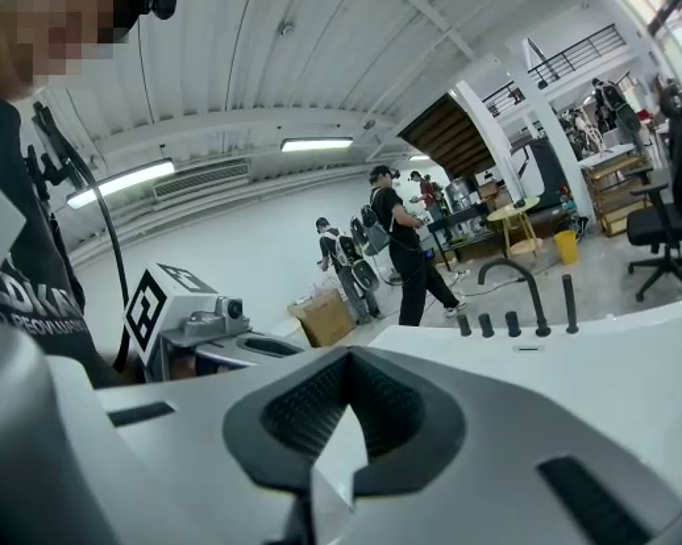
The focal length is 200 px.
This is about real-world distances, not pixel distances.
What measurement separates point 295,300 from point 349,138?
1827mm

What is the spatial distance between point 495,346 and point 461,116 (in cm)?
266.5

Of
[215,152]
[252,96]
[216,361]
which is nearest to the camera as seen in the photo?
[216,361]

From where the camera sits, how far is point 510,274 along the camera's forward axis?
49.09 inches

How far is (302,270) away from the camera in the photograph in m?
2.328

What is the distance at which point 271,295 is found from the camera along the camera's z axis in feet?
7.014

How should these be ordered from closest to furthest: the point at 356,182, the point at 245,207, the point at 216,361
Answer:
1. the point at 216,361
2. the point at 245,207
3. the point at 356,182

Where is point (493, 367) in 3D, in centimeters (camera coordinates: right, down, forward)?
(34.8, 23.3, 37.7)

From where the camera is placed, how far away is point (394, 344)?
0.664 meters

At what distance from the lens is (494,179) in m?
1.785

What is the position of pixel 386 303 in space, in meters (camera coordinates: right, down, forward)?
(0.497, 0.346, 2.158)

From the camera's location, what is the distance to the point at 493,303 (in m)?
1.110

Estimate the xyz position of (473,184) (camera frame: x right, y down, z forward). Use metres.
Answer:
(1.688, -1.082, 2.076)

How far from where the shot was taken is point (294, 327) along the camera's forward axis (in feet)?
5.646

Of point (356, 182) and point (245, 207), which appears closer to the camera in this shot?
point (245, 207)

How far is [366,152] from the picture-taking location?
8.102ft

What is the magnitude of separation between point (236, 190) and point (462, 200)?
102.76 inches

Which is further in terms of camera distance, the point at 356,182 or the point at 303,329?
the point at 356,182

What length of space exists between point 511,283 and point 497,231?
0.674 metres

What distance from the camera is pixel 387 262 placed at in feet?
9.557

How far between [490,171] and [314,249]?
2.370 m

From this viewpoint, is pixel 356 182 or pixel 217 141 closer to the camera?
pixel 217 141

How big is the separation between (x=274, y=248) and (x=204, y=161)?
1.167 metres
